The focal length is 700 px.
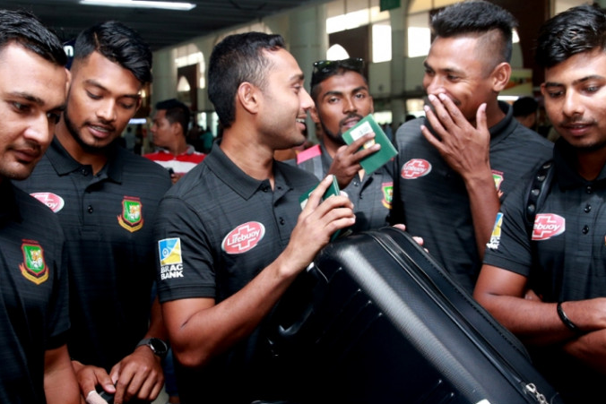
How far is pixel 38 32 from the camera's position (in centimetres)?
142

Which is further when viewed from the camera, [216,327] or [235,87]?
[235,87]

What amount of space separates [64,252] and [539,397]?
40.3 inches

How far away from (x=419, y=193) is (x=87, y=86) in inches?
42.9

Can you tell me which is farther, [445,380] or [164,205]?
[164,205]

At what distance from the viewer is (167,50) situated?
67.6 feet

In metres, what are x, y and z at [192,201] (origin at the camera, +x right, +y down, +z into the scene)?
(-0.29, 0.00, 1.81)

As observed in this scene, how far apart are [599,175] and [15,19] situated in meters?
1.38

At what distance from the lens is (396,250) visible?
4.25ft

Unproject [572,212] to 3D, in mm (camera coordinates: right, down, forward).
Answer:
(654, 28, 1781)

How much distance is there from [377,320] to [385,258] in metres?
0.12

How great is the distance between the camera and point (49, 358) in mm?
1532

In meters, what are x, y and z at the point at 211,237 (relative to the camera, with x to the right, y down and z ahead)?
(-0.23, 0.09, 1.77)

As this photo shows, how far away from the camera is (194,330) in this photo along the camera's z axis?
162cm

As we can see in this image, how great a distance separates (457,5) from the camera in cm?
236

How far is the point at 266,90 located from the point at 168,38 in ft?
44.9

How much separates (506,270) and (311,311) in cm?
76

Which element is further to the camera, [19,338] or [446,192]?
[446,192]

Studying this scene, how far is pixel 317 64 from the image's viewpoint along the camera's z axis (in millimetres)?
2916

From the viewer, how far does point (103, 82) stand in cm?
206

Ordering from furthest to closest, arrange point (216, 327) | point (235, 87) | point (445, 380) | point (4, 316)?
point (235, 87) > point (216, 327) > point (4, 316) > point (445, 380)

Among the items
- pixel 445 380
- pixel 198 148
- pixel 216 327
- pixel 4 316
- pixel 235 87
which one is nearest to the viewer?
pixel 445 380

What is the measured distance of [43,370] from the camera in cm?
148
